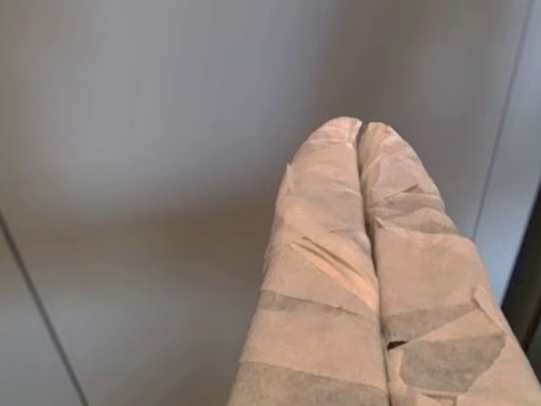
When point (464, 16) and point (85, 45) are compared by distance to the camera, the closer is point (85, 45).
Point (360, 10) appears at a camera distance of 522 millimetres.
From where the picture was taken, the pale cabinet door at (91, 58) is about 486 millimetres away.
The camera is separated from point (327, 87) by 565 millimetres.
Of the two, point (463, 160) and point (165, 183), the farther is point (463, 160).
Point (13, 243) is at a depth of 589 millimetres.
